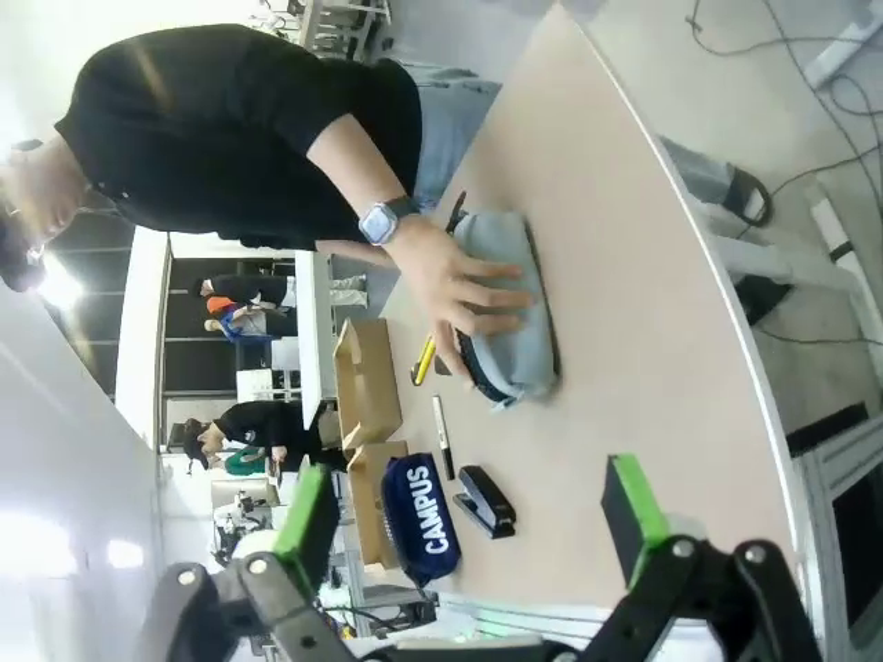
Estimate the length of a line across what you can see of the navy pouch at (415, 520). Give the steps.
Actual size ~ 9.8 cm
Endpoints: (388, 528), (447, 511)
Size in the image = sqrt((447 - 388)**2 + (528 - 511)**2) = 61 px
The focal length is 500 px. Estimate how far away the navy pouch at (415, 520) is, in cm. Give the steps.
Distance = focal length * actual size / size in the image = 500 * 9.8 / 61 = 80.3 cm
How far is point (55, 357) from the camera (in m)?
2.590
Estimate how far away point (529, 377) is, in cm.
47.6
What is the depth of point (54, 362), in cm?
257.1
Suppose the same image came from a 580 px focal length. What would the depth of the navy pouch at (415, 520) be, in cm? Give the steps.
Distance = focal length * actual size / size in the image = 580 * 9.8 / 61 = 93.2 cm
